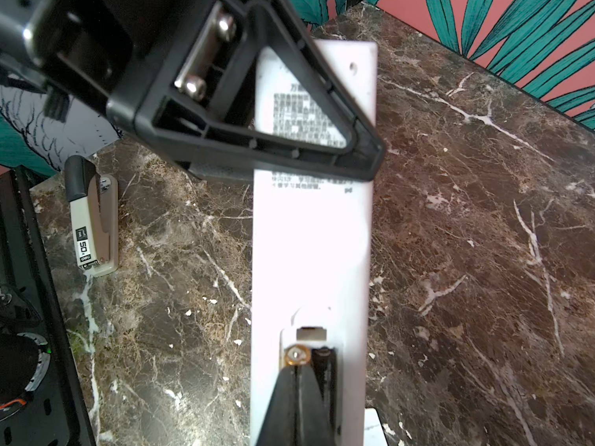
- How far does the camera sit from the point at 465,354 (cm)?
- 27.2 centimeters
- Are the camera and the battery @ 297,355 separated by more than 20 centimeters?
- no
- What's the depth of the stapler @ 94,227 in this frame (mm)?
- 330 millimeters
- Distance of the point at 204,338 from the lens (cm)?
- 29.6 centimeters
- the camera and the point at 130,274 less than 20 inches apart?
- yes
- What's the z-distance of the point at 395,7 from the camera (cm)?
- 56.4 centimeters
